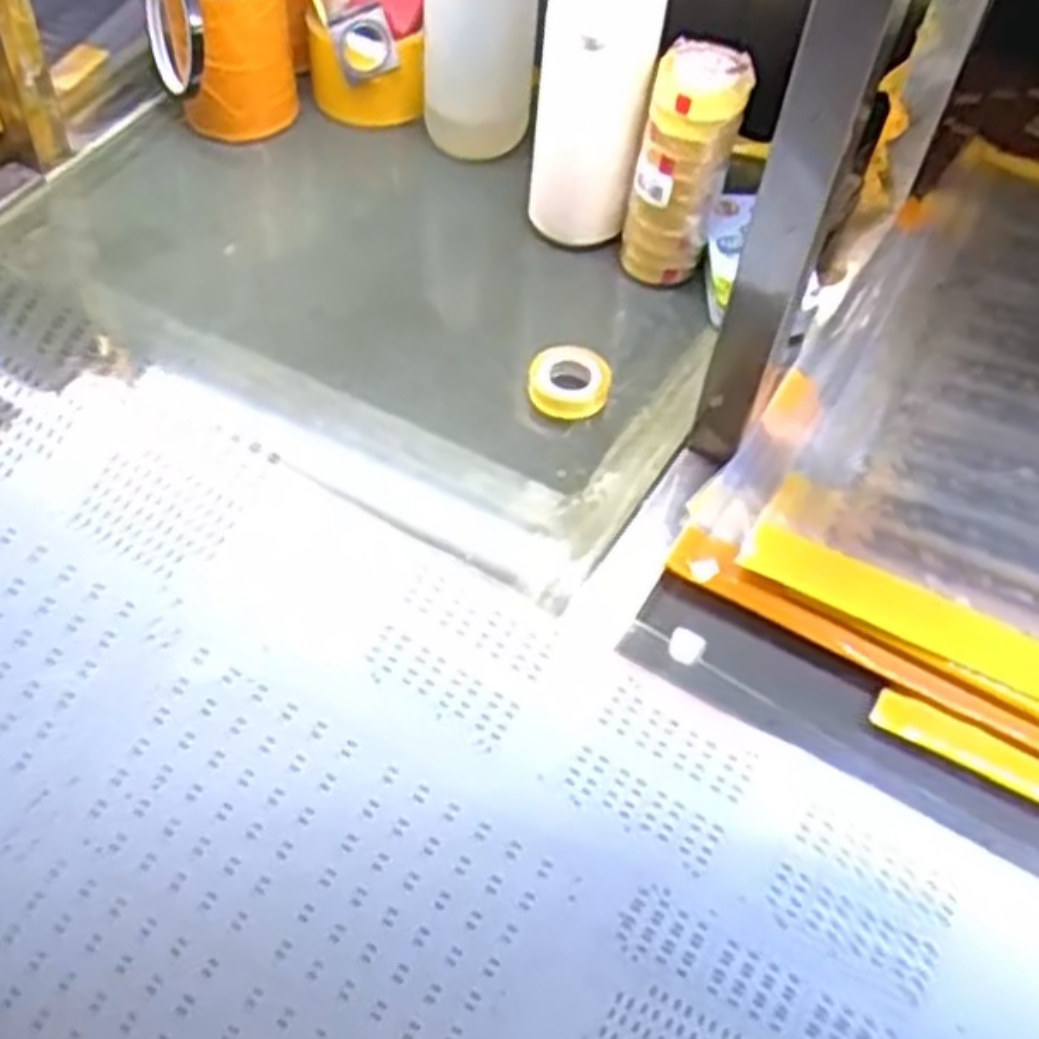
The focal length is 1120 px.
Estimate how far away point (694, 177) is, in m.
0.645
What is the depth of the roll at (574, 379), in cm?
65.6
